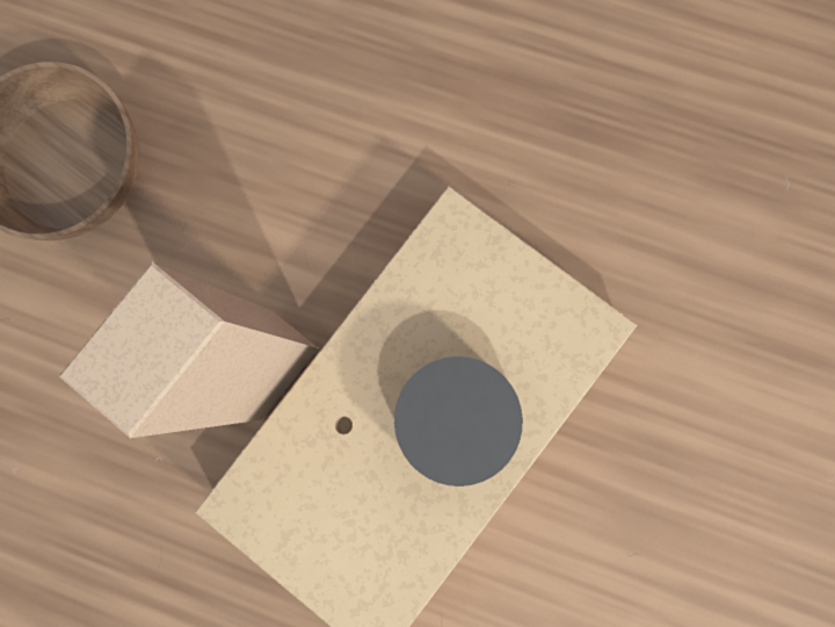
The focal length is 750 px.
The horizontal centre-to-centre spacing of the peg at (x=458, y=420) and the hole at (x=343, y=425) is 41 millimetres.
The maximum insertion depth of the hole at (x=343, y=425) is 8 millimetres.
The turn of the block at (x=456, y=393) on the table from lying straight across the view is 52 deg.
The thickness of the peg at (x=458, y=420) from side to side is 42 millimetres.
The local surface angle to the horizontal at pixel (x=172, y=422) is 90 deg.
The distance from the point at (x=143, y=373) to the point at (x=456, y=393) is 103 millimetres.
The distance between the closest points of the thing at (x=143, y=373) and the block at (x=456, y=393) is 6 millimetres.
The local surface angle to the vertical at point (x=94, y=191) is 90 deg.
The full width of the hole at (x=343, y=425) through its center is 7 millimetres.
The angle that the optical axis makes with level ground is 83 deg.
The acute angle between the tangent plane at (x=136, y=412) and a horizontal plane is 1 deg.
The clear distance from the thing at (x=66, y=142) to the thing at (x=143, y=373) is 71 millimetres.
